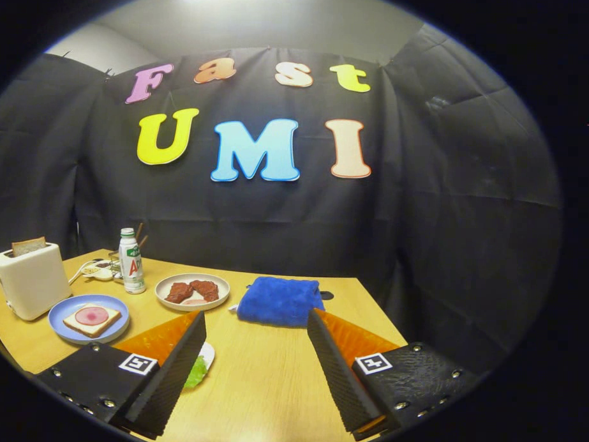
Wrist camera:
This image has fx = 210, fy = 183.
From the camera, how far is the spot at pixel (348, 244)?
A) 1476 millimetres
B) 270 millimetres
C) 838 millimetres
D) 475 millimetres
Answer:
C) 838 millimetres
Guess how far the spot at pixel (106, 319) is from the lens.
A) 80 millimetres
B) 48 millimetres
C) 225 millimetres
D) 134 millimetres
Answer:
C) 225 millimetres
Looking at this photo, what's the depth of the spot at pixel (406, 279)?
A) 792 millimetres
B) 2579 millimetres
C) 1429 millimetres
Answer:
A) 792 millimetres
what is distance of the spot at pixel (281, 182) to the camera
A) 1490 millimetres
B) 791 millimetres
C) 419 millimetres
D) 222 millimetres
Answer:
B) 791 millimetres
What's the range from the camera to the spot at pixel (179, 140)?
A) 179 millimetres
B) 362 millimetres
C) 732 millimetres
Answer:
C) 732 millimetres
Distance of the spot at pixel (348, 244) relative to the spot at pixel (179, 140)?
A) 890 millimetres
B) 1778 millimetres
C) 3552 millimetres
D) 7097 millimetres
Answer:
A) 890 millimetres
